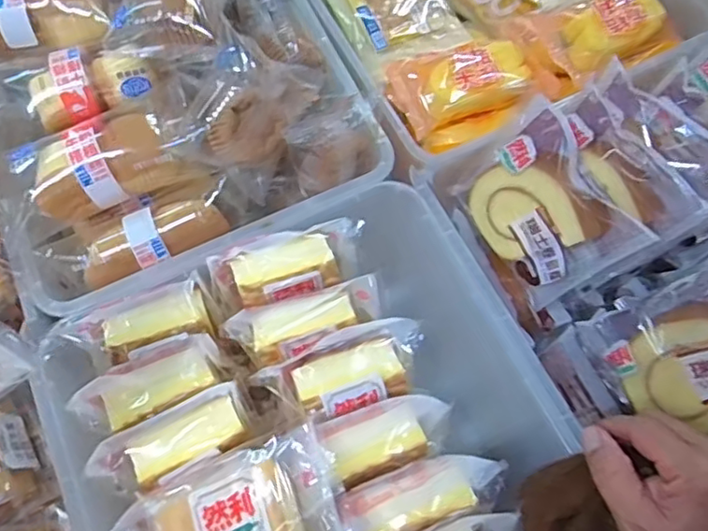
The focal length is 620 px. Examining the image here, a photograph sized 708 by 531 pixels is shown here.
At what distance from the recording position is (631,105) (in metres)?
0.430

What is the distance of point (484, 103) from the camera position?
1.646 feet

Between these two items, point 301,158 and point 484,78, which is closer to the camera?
point 301,158

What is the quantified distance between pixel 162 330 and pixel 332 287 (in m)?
0.120

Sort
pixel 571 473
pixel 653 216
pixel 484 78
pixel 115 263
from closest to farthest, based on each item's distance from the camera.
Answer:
pixel 571 473 < pixel 653 216 < pixel 115 263 < pixel 484 78

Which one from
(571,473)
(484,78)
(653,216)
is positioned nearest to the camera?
(571,473)

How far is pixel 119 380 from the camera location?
1.340 feet

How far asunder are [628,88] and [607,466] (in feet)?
0.835

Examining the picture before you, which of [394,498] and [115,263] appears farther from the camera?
[115,263]

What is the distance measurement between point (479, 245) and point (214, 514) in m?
0.266

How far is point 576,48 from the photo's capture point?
1.656 feet

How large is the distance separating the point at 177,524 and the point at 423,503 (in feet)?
0.456

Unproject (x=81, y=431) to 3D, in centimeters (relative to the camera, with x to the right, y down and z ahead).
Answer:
(-17.0, 10.4, 38.8)

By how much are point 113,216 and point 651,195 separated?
38.5 cm

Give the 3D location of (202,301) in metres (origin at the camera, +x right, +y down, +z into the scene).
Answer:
(-0.109, 0.026, 0.446)

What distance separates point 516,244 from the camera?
446mm

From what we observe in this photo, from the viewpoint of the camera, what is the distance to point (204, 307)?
447 millimetres

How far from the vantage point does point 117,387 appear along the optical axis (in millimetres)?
408

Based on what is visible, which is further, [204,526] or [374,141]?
[374,141]

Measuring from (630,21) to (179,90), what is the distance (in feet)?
1.172

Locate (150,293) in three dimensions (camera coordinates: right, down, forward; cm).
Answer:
(-14.2, 1.9, 43.4)

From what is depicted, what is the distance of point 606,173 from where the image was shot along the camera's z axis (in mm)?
412

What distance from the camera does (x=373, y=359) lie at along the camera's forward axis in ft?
1.314
